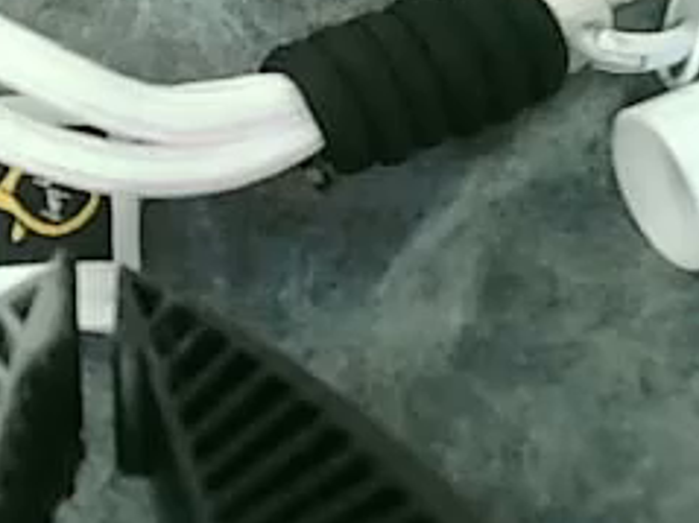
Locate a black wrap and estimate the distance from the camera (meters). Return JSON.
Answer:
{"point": [428, 68], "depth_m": 0.15}
